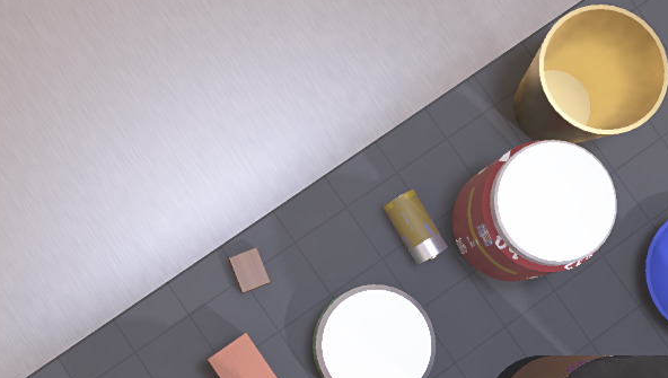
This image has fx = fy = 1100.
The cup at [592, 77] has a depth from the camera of 33 inches.
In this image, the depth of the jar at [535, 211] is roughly 28 inches.
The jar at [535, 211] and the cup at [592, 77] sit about 7 inches from each other.
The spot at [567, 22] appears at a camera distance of 29 inches.
